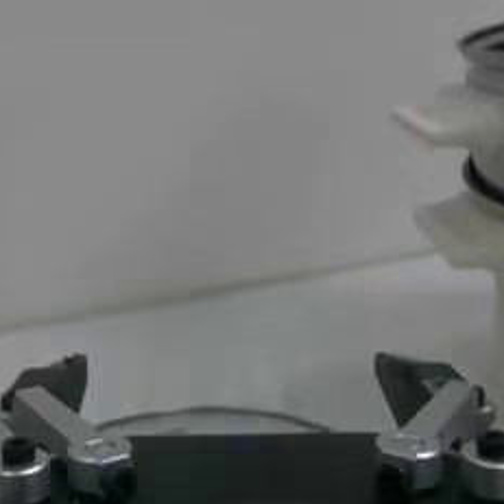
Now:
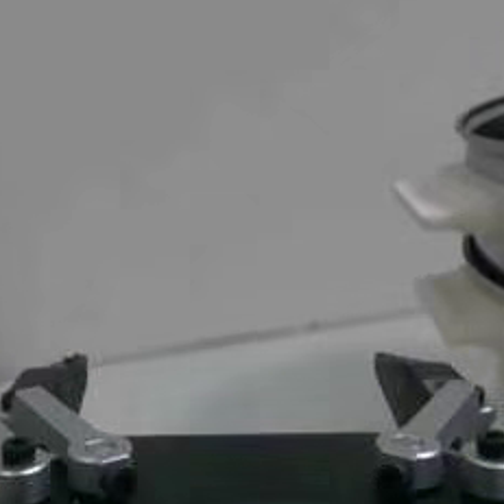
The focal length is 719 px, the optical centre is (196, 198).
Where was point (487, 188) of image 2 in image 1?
[493, 102]
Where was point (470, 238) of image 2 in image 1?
[470, 164]
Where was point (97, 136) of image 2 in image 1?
[76, 81]
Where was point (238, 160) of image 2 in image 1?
[223, 105]
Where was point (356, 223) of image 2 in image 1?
[344, 170]
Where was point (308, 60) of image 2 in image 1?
out of view
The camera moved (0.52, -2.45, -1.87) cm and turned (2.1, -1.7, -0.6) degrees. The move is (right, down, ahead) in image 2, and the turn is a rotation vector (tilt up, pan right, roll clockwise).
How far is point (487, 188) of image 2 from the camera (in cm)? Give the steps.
Match in image 1: (493, 102)
Lens distortion: small
Without the rotation = (493, 102) rotated by (-2.1, 1.7, 0.6) degrees = (518, 131)
Disparity in y = 131 − 188 = -57 px
Pixels from centre = 131 − 198 = -67 px
Depth = (focal length × move down − pixels from centre × move ahead) ÷ disparity = (719 × (-2.45) − (-67) × (-1.87)) ÷ (-57) = (-1761.55 − 125.29) ÷ (-57) = -1886.84 ÷ (-57) = 33.1 cm
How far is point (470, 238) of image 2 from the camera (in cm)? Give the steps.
Match in image 1: (470, 164)
Lens distortion: small
Without the rotation = (470, 164) rotated by (-2.1, 1.7, 0.6) degrees = (495, 193)
Disparity in y = 193 − 238 = -45 px
Pixels from centre = 193 − 198 = -5 px
Depth = (focal length × move down − pixels from centre × move ahead) ÷ disparity = (719 × (-2.45) − (-5) × (-1.87)) ÷ (-45) = (-1761.55 − 9.35) ÷ (-45) = -1770.9 ÷ (-45) = 39.4 cm
